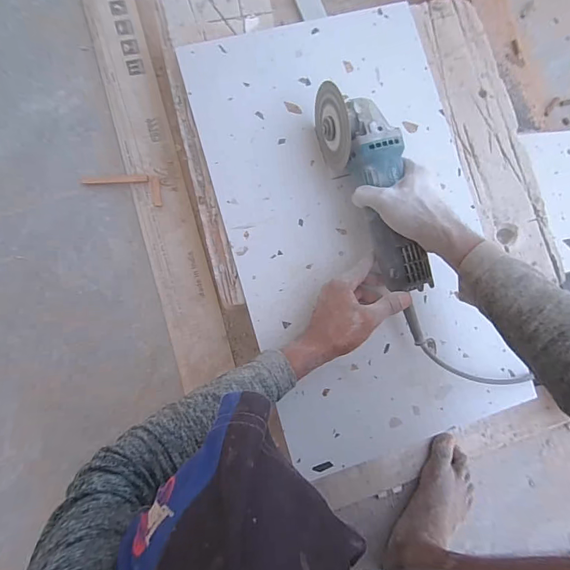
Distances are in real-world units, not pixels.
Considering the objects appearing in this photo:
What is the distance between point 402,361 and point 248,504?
0.34m

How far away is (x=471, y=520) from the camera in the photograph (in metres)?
0.62

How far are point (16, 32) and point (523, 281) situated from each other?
2.548 ft

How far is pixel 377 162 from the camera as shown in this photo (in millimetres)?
415

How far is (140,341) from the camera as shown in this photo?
556 millimetres

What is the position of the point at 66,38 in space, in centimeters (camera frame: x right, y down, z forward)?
(-35.4, -40.0, 54.4)

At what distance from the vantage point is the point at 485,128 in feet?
1.73

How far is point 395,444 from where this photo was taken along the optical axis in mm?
494

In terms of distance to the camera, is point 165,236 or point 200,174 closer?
point 200,174

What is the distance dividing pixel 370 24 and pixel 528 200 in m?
0.35

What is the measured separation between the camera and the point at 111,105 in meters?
0.55

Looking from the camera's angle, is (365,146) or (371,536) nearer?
(365,146)

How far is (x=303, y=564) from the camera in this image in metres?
0.19

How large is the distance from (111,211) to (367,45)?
460mm

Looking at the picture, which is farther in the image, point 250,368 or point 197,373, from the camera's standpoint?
point 197,373

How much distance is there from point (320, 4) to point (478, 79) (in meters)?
0.30

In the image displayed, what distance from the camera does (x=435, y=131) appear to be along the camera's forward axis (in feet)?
1.67

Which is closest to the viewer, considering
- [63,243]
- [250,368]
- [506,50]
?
[250,368]

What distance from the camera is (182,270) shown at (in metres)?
0.56

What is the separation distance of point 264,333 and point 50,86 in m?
0.52

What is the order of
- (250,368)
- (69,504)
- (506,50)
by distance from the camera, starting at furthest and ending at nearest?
(506,50), (250,368), (69,504)

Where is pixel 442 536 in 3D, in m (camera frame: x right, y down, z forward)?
(0.229, 0.363, 0.555)

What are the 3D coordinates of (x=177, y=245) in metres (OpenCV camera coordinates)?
(-0.171, -0.065, 0.558)
